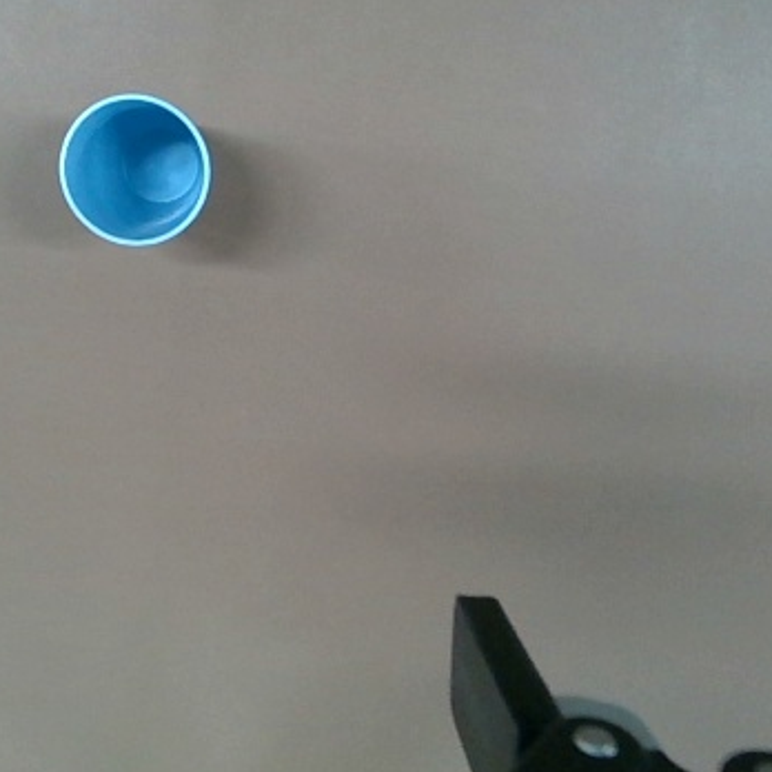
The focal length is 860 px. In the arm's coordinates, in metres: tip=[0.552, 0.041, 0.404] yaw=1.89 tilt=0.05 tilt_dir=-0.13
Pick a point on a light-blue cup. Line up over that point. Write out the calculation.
Light-blue cup: pixel (134, 163)
Where the gripper would land: (255, 294)
Error right in the image ≈ -0.076 m
Error up in the image ≈ 0.085 m
Image right, in the arm's axes = (cos(yaw), sin(yaw)) = (cos(1.89), sin(1.89)) = (-0.314, 0.949)
Image up, in the arm's axes = (-sin(yaw), cos(yaw)) = (-0.949, -0.314)
Move = error right × image right + error up × image up = -0.076 × (-0.314, 0.949) + 0.085 × (-0.949, -0.314) = (-0.057, -0.099) m
New position = tip + move = (0.552, 0.041) + (-0.057, -0.099) = (0.495, -0.058) m
Length of the move = √((-0.057)² + (-0.099)²) = 0.114 m
Lined up already (within 0.02 m)? 0.114 ≥ 0.02, so no
